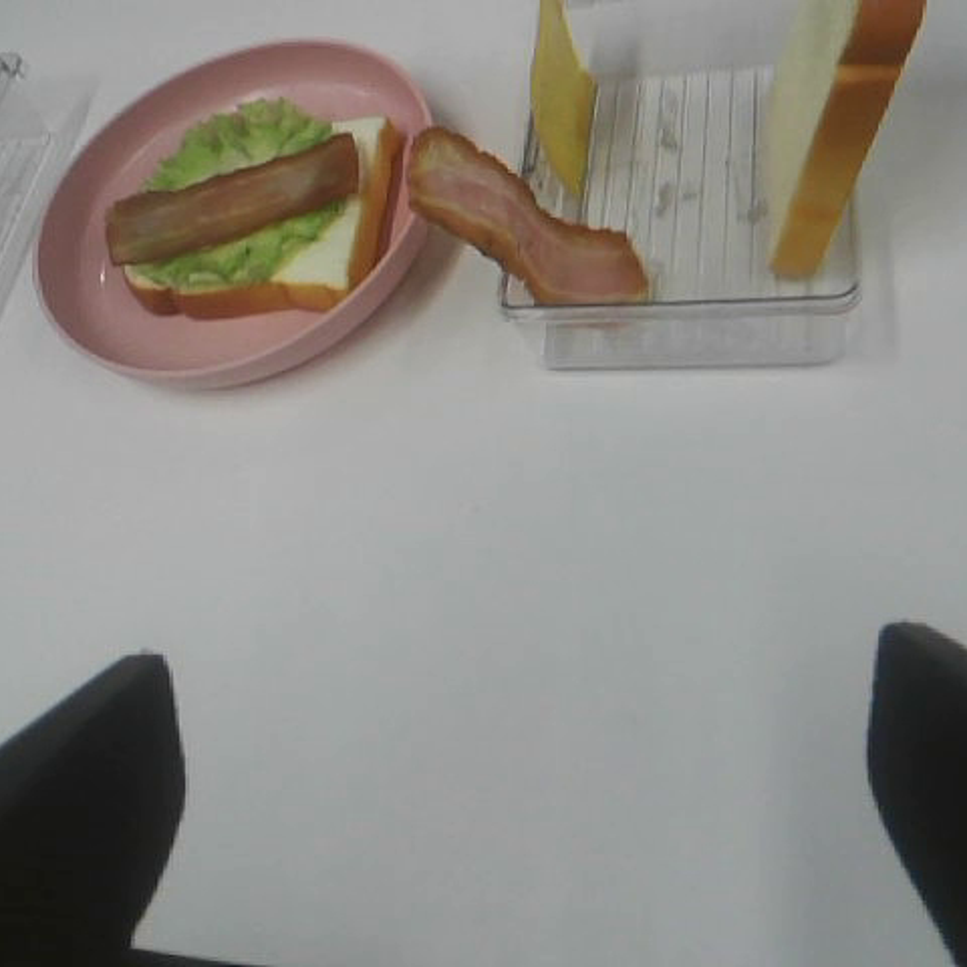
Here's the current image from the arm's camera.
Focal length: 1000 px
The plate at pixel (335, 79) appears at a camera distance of 524 millimeters.
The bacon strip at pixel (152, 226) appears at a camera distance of 468 millimeters.
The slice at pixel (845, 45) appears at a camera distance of 318 millimeters.
